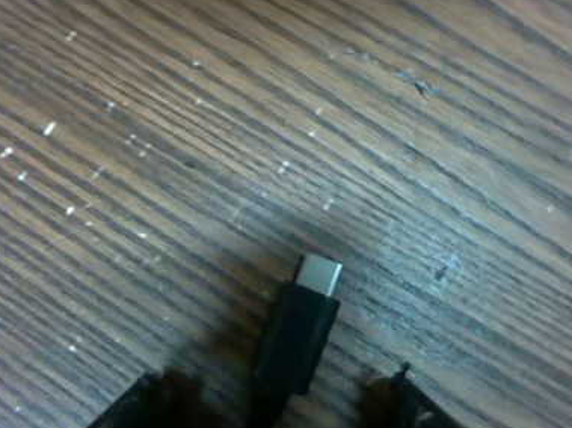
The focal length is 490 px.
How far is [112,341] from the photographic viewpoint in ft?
0.335

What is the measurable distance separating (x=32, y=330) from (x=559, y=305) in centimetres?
11.2

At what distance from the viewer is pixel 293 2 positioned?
117 mm

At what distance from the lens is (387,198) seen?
10.8 centimetres

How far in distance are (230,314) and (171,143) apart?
4.0 cm

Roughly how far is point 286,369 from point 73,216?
57 mm

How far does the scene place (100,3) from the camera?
117 millimetres

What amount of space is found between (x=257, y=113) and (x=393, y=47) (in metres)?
0.036

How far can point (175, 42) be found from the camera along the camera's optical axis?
11.5cm

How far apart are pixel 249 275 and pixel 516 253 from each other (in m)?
0.058

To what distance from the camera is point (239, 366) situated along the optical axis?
10.1 centimetres

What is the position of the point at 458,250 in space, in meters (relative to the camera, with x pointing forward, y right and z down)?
(0.106, 0.037, 0.008)

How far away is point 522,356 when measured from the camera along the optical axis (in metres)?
0.102

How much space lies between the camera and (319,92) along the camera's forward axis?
0.113 m

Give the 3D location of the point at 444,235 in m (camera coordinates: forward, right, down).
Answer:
(0.106, 0.035, 0.005)

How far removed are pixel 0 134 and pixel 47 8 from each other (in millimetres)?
33

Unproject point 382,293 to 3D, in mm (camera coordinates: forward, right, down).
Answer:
(104, 21, 17)

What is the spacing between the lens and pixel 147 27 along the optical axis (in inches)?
4.57
